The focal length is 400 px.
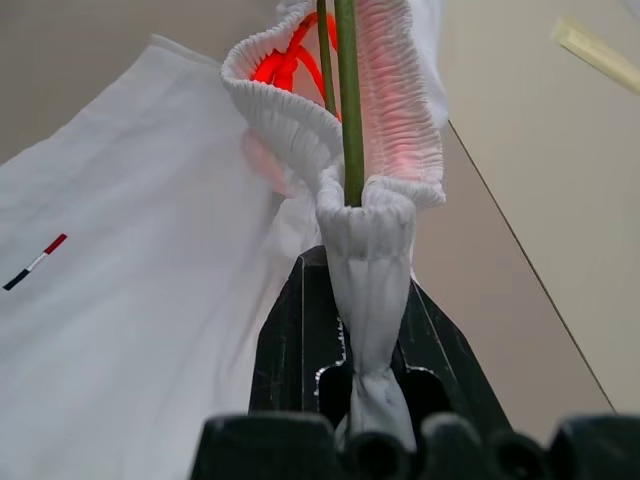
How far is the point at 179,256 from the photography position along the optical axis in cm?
21.8

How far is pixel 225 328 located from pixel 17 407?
0.092 meters

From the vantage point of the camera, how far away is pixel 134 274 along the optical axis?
0.208m

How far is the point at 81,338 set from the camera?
18.7 cm

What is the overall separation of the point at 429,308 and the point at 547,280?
10.23 inches

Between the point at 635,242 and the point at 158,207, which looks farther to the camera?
the point at 635,242

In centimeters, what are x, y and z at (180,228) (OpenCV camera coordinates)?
(-7.7, -0.6, 22.6)

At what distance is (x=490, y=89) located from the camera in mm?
373

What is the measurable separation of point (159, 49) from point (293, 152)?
0.235m

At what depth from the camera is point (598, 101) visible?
42.5cm

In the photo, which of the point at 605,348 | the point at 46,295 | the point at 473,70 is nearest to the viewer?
the point at 46,295

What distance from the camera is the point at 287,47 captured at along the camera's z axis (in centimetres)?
13.5

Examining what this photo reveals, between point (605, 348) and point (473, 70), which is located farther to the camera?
point (473, 70)

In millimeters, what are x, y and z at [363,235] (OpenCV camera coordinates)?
(7, 0, 60)

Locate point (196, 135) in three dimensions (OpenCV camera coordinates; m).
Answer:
(-0.077, -0.067, 0.255)

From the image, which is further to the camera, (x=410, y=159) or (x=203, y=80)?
(x=203, y=80)

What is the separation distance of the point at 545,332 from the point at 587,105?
288 mm

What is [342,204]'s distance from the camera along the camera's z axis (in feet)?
0.234

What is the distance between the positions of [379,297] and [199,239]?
181 mm

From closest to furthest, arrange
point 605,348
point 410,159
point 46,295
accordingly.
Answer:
1. point 410,159
2. point 46,295
3. point 605,348

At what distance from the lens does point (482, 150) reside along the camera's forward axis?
1.067ft

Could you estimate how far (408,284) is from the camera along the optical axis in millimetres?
64

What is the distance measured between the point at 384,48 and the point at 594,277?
27.8 centimetres
